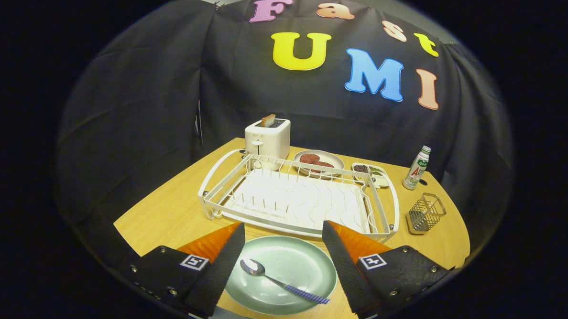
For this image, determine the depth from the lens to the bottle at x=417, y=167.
42.7 cm

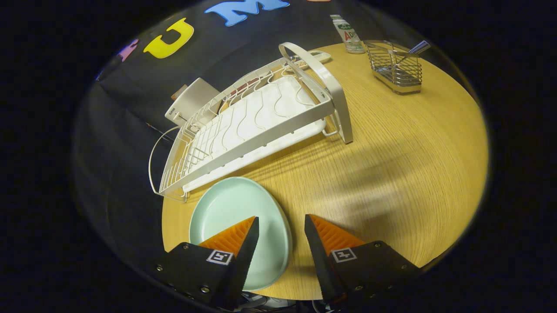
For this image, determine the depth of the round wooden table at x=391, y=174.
11.8 cm

